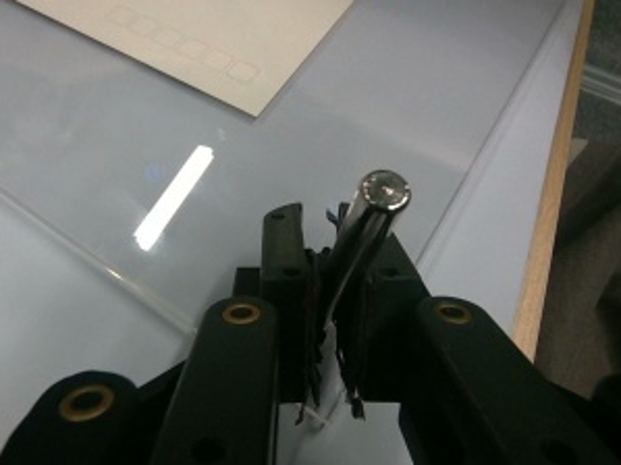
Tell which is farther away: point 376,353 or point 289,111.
Point 289,111
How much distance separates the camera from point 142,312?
113 mm
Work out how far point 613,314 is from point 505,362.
133 mm
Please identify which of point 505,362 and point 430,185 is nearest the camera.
Point 505,362
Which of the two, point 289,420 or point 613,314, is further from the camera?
Point 613,314
